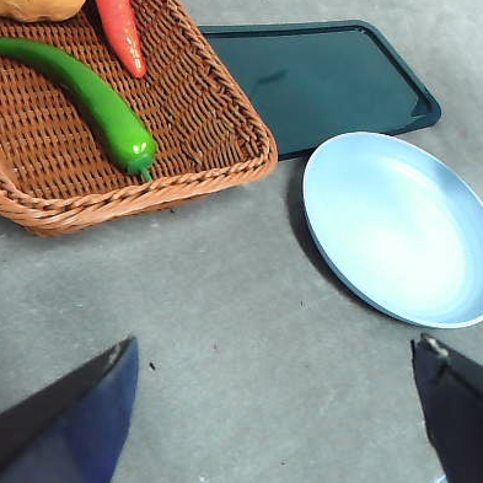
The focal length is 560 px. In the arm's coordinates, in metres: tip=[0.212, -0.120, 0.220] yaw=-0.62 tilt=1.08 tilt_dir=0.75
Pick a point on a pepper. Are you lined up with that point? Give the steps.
Pepper: at (79, 91)
Spot straight below the gripper: below the image
Offset right in the image: about -0.089 m
Offset up in the image: about 0.264 m
Image right, in the arm's axes = (cos(yaw), sin(yaw)) = (cos(-0.62), sin(-0.62)) = (0.814, -0.581)
Image up, in the arm's axes = (-sin(yaw), cos(yaw)) = (0.581, 0.814)
Move = offset right * image right + offset up * image up = -0.089 * (0.814, -0.581) + 0.264 * (0.581, 0.814) = (0.081, 0.267) m
Target = tip + move = (0.212, -0.120) + (0.081, 0.267) = (0.293, 0.147) m
Length of the move = sqrt(0.081^2 + 0.267^2) = 0.279 m
Lined up (within 0.02 m)? 0.279 >= 0.02, so no
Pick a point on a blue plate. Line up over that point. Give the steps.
Blue plate: at (403, 227)
Spot straight below the gripper: below the image
Offset right in the image: about 0.195 m
Offset up in the image: about 0.259 m
Image right, in the arm's axes = (cos(yaw), sin(yaw)) = (cos(-0.62), sin(-0.62)) = (0.814, -0.581)
Image up, in the arm's axes = (-sin(yaw), cos(yaw)) = (0.581, 0.814)
Move = offset right * image right + offset up * image up = 0.195 * (0.814, -0.581) + 0.259 * (0.581, 0.814) = (0.309, 0.098) m
Target = tip + move = (0.212, -0.120) + (0.309, 0.098) = (0.521, -0.022) m
Length of the move = sqrt(0.309^2 + 0.098^2) = 0.324 m
Already lined up (within 0.02 m)? 0.324 >= 0.02, so no
